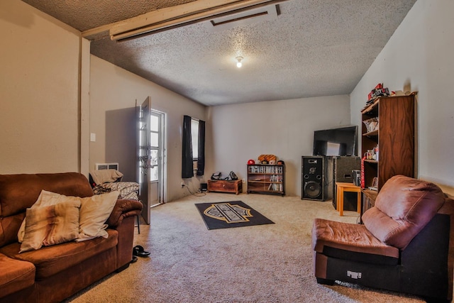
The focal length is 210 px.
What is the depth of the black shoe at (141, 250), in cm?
225.8
